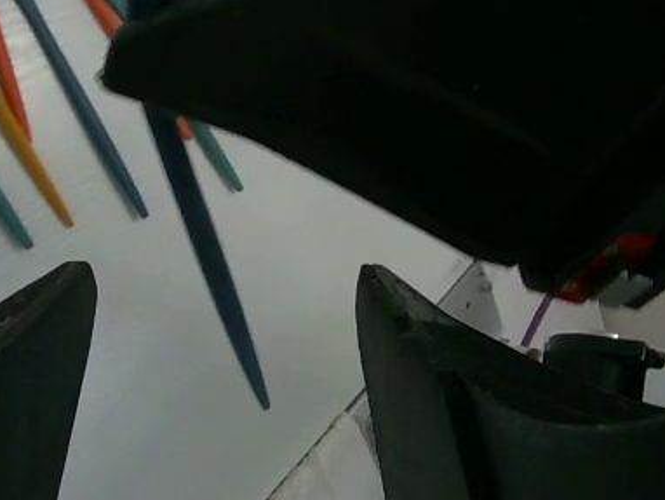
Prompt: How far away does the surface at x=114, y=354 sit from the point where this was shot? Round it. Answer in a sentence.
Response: The depth of the surface at x=114, y=354 is 0.35 m.

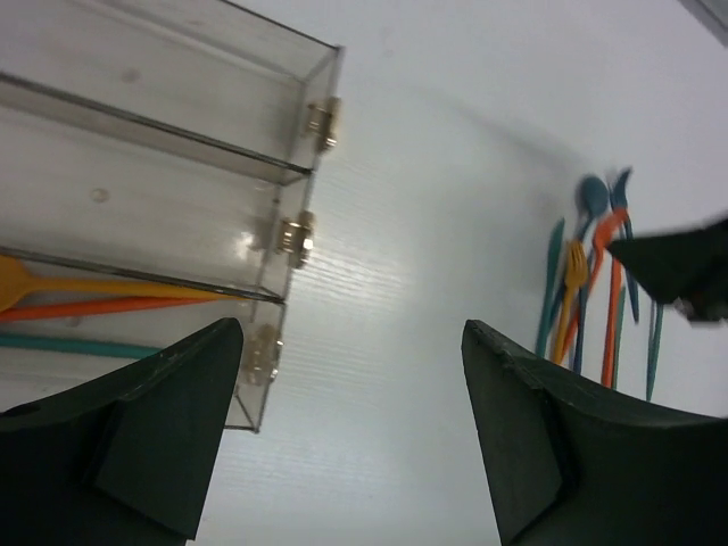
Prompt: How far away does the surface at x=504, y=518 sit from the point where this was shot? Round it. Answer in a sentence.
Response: The depth of the surface at x=504, y=518 is 0.11 m.

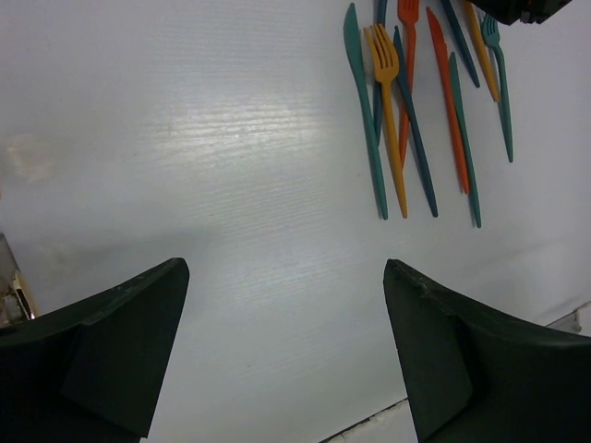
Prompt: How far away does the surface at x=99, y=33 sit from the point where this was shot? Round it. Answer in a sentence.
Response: The depth of the surface at x=99, y=33 is 0.22 m.

